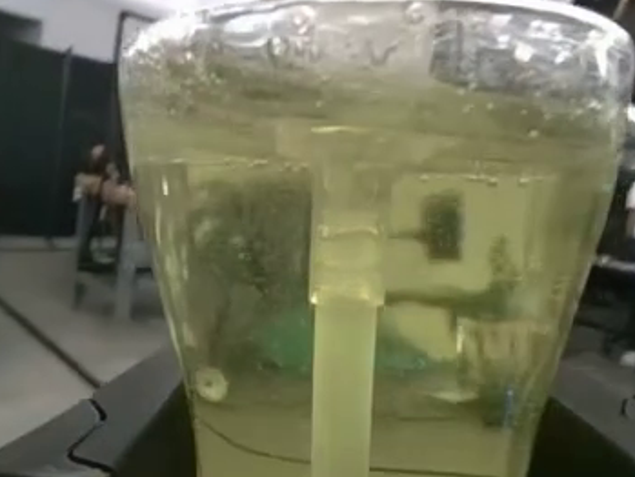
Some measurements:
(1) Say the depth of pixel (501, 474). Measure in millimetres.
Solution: 77 millimeters
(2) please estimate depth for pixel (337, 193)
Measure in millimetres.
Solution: 66 millimeters
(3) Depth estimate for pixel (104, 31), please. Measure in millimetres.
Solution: 4072 millimeters
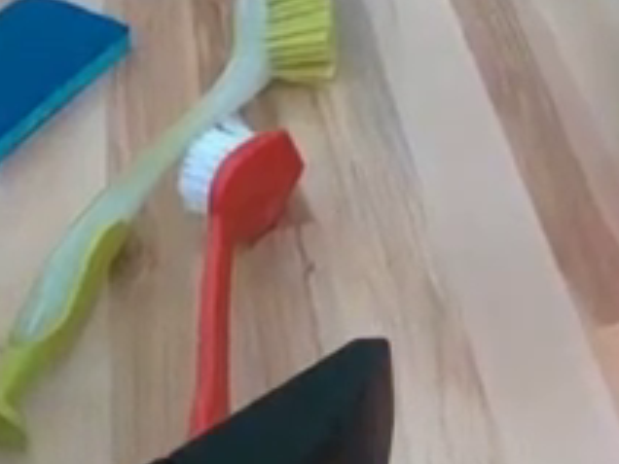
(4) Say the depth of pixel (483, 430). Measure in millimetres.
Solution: 341 millimeters
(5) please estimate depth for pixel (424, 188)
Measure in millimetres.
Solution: 420 millimeters
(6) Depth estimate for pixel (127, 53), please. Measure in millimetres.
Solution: 511 millimeters
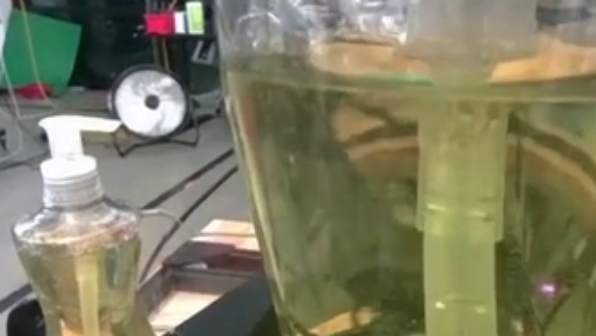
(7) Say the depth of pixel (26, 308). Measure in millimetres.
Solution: 544 millimeters
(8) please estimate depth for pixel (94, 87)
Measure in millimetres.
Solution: 5200 millimeters
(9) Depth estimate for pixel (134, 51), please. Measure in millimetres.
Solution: 4964 millimeters
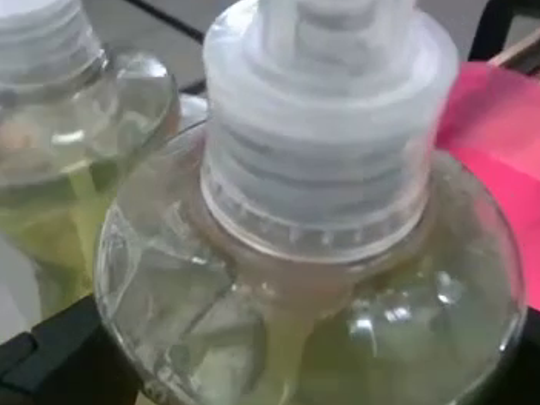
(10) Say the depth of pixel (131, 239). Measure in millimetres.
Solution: 74 millimeters
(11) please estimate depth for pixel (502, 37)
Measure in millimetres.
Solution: 546 millimeters
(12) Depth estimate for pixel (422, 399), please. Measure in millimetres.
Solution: 64 millimeters
